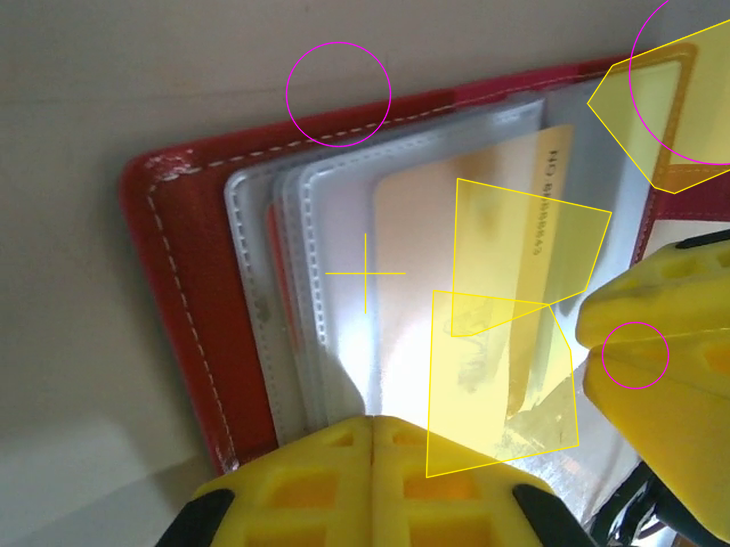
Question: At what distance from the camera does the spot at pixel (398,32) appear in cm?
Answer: 7.6 centimetres

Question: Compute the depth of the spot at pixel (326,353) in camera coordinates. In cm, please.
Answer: 8.5 centimetres

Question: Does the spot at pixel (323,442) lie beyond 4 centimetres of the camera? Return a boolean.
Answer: true

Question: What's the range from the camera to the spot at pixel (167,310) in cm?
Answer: 6.5 centimetres

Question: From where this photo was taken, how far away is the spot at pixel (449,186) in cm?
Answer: 9.1 centimetres

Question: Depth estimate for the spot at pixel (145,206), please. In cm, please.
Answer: 5.8 centimetres

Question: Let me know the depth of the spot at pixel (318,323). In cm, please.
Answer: 8.1 centimetres

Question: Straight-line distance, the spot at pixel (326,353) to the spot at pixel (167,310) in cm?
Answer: 3.1 centimetres

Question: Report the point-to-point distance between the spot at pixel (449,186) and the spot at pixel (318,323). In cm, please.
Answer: 3.8 centimetres

